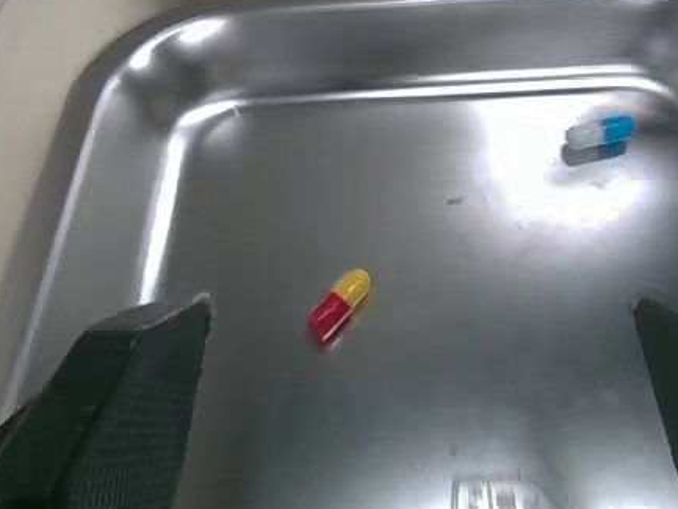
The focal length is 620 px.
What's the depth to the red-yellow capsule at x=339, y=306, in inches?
6in

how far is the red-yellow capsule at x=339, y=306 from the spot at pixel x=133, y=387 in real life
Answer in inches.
3in

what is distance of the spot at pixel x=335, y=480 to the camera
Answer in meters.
0.13m

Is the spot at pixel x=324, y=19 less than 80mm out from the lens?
no

